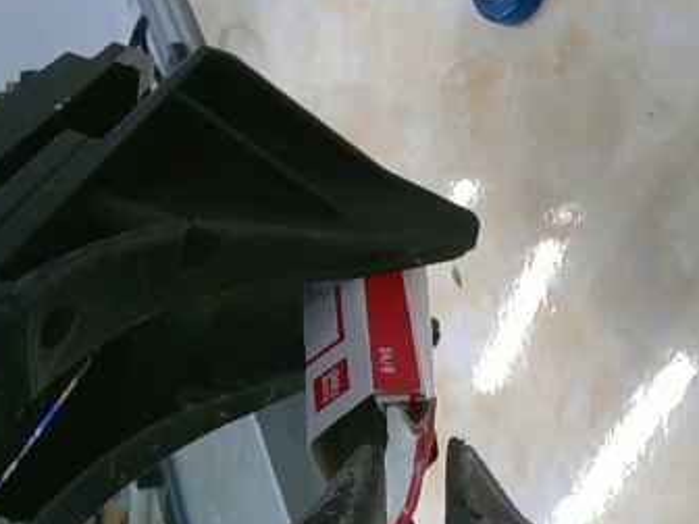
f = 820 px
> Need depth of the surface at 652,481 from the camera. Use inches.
8.2 in
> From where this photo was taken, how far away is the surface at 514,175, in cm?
26.2 cm
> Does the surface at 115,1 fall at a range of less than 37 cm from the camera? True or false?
False
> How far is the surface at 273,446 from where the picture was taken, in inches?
20.1 in
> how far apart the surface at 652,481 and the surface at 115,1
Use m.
0.790 m
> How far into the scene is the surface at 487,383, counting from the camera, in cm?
28.4 cm
